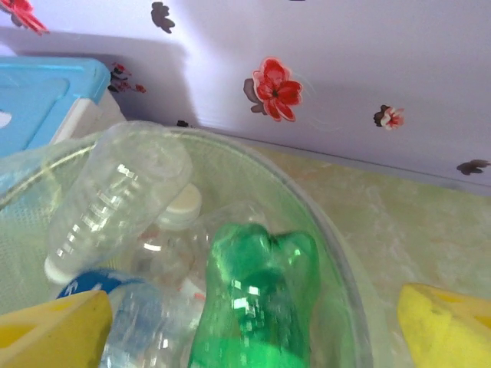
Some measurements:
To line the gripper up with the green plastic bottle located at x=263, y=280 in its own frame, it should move 0.6 centimeters right and 2.8 centimeters down.
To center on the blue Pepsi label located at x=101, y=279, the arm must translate left.
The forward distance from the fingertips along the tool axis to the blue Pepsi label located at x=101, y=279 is 9.2 centimeters.
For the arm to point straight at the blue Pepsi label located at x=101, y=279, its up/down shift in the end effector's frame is 7.5 centimeters down.
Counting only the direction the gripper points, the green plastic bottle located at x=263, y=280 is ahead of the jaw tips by 4.0 centimeters.
